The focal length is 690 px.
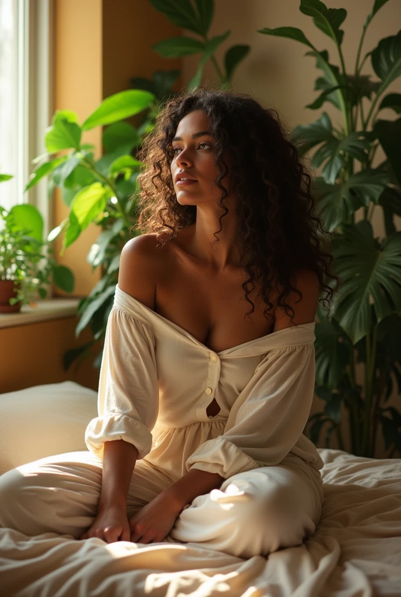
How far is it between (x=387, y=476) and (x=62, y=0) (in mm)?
2213

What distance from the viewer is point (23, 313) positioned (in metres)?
2.47

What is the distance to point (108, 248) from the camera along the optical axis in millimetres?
2705

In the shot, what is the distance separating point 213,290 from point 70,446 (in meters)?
0.63

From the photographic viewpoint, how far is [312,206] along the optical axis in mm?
1797

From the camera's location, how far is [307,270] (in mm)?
1711

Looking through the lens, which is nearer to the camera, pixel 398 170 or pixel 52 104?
pixel 398 170

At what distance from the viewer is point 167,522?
56.5 inches

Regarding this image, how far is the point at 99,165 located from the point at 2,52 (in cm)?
60

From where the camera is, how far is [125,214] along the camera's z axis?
2.64m

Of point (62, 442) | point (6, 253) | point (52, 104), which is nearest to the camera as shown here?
point (62, 442)

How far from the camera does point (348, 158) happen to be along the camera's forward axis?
238cm

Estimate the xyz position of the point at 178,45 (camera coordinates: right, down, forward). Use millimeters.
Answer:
(-87, -1007, 2744)

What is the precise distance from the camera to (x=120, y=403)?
1.58m

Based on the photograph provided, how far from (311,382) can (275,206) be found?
431 millimetres

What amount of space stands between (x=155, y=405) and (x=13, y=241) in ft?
3.61

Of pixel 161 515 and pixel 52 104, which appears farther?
pixel 52 104

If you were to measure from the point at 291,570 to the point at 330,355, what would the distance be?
1.12m

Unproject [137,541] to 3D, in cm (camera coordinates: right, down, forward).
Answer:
(-13, 49, 140)

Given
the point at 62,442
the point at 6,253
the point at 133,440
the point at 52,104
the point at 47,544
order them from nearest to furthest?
the point at 47,544, the point at 133,440, the point at 62,442, the point at 6,253, the point at 52,104

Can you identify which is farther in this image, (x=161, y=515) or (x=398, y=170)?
(x=398, y=170)

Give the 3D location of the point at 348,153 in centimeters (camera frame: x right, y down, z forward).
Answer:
(47, -46, 219)

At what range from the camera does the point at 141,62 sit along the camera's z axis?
3.04 metres
